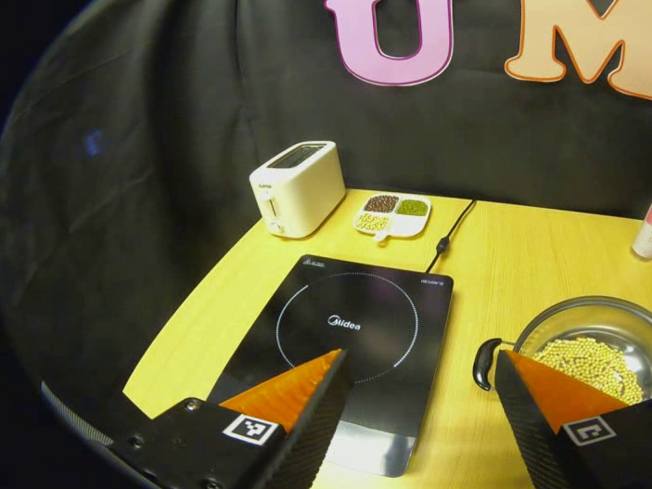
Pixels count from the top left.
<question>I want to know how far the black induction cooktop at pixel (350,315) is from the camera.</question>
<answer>It's 0.394 metres away.</answer>
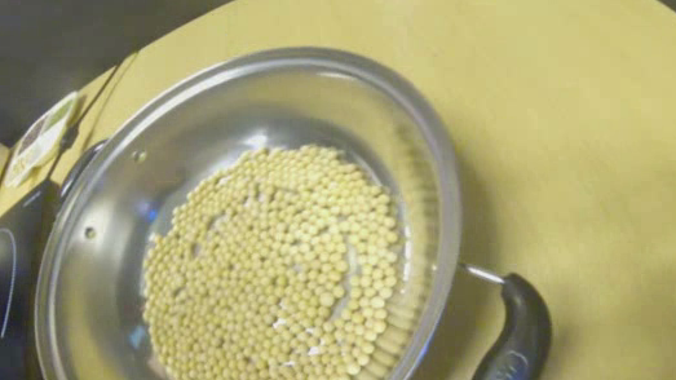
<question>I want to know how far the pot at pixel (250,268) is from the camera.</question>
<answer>It's 0.255 metres away.</answer>
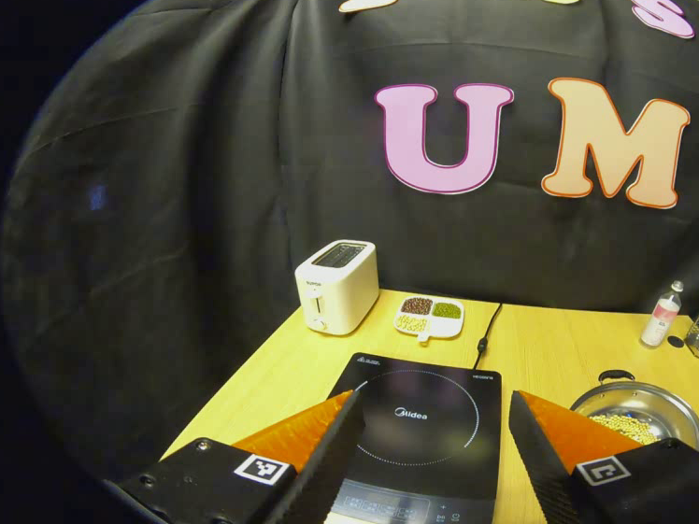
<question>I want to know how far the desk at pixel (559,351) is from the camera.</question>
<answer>It's 0.490 metres away.</answer>
